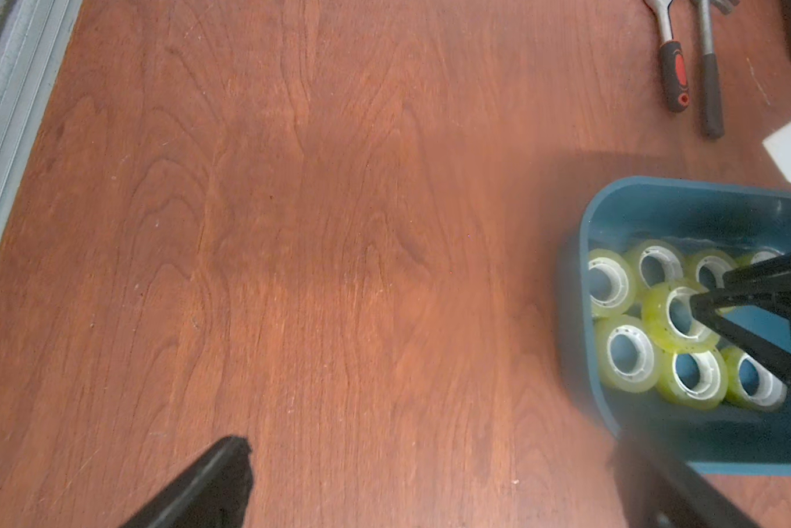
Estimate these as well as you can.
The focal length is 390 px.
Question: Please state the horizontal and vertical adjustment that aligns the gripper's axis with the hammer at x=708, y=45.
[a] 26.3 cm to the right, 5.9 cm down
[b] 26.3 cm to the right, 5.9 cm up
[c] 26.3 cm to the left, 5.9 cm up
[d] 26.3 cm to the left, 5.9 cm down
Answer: b

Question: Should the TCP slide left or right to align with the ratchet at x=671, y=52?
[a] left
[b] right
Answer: b

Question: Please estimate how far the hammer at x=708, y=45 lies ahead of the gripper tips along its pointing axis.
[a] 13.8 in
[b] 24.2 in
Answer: a

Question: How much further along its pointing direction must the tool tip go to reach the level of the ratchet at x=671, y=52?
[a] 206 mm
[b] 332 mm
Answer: b

